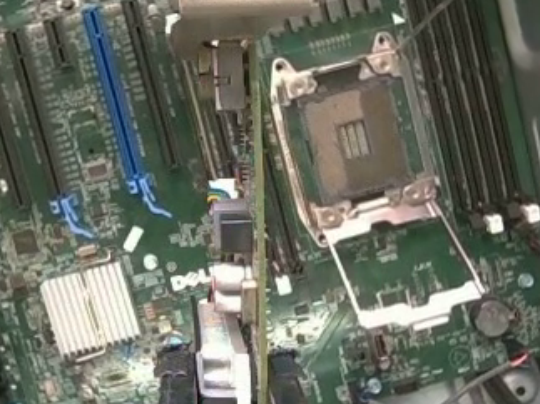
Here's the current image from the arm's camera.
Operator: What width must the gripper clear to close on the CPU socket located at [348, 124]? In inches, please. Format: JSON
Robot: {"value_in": 2.9}
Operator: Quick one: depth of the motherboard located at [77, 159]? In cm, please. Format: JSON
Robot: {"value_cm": 34.5}
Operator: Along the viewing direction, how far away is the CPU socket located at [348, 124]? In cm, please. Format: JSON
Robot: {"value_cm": 34.6}
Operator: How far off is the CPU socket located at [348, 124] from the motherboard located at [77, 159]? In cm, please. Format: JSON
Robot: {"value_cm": 14.3}
